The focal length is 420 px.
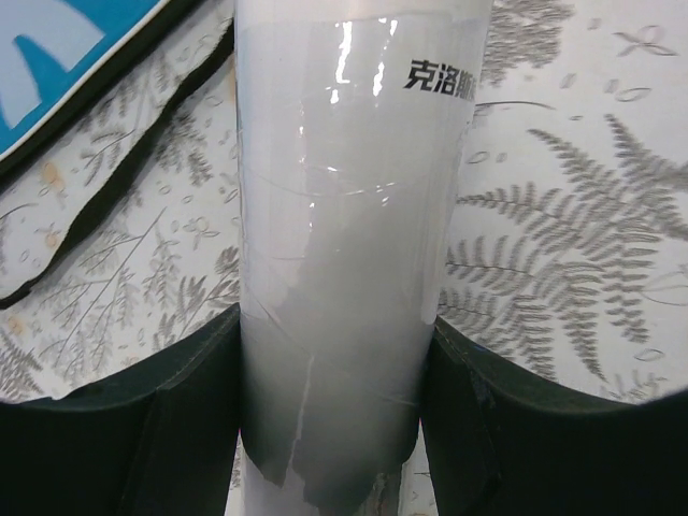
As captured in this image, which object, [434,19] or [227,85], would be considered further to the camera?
[227,85]

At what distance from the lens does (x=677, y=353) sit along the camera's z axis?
0.558ft

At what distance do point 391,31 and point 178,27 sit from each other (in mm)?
180

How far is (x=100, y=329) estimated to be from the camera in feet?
0.884

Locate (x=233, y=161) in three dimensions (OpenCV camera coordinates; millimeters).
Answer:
(-53, -52, 218)

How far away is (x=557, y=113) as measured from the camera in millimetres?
168

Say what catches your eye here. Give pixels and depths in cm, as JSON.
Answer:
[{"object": "white cylindrical shuttlecock tube", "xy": [344, 214], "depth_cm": 8.8}]

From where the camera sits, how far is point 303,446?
104 millimetres

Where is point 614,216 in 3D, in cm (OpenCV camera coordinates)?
(11.3, -1.8, 16.9)

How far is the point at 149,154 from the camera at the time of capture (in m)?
0.233

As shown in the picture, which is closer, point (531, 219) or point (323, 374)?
point (323, 374)

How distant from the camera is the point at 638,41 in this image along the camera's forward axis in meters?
0.156

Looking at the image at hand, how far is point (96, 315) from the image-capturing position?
268 mm

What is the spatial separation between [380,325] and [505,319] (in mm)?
116

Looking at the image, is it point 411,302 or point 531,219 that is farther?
point 531,219

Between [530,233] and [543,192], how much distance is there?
0.018m

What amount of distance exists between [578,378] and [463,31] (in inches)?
6.35

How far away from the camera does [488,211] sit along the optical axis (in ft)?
0.601
